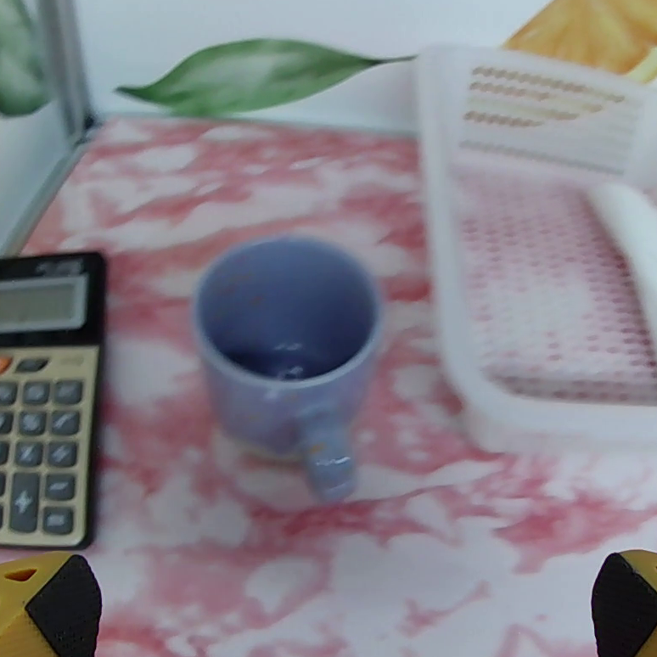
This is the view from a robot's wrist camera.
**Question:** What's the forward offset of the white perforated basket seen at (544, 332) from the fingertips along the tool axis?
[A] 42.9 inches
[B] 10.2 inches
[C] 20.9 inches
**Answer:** B

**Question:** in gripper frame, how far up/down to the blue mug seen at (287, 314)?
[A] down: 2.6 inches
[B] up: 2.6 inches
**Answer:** A

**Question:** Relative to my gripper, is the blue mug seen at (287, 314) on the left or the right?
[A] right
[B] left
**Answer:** B

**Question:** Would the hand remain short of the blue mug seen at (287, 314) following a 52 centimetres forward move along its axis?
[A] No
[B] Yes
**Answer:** A

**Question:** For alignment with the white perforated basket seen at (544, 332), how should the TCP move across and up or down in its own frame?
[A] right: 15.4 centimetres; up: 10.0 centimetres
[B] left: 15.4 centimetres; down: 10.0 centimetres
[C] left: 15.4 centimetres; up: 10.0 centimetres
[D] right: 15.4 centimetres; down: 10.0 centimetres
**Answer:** D

